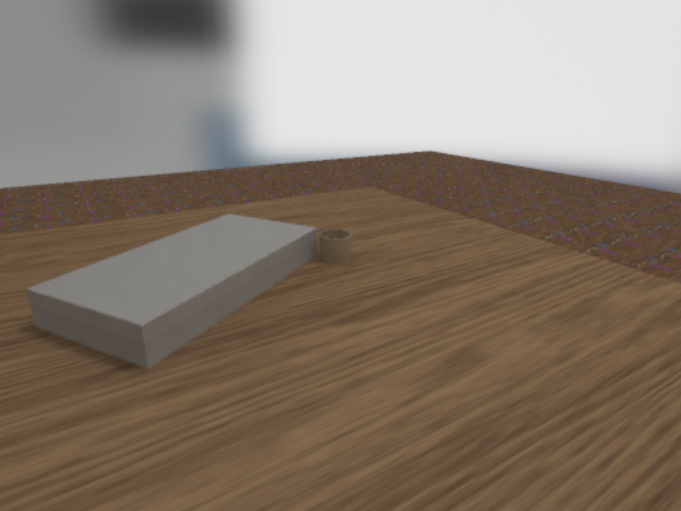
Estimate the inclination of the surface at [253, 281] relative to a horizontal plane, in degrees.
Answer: 90 deg
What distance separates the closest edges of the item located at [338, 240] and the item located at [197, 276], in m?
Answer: 0.005 m
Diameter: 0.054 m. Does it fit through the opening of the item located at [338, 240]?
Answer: No
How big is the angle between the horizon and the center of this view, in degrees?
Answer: 21 deg
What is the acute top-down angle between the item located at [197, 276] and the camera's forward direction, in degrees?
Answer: 25 deg
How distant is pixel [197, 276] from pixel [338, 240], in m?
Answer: 0.159 m
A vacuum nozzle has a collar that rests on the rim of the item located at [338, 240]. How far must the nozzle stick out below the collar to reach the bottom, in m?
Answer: 0.026 m
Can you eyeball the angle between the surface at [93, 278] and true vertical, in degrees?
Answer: 90 deg
